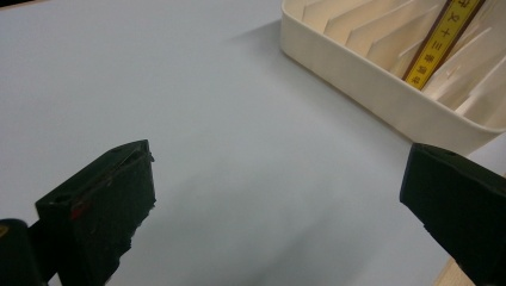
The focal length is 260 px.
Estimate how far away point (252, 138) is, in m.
0.227
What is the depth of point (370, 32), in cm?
24.8
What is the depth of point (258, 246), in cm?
17.3
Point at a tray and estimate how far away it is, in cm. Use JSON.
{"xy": [369, 84], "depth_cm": 22.7}
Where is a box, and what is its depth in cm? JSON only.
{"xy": [438, 41], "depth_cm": 21.2}
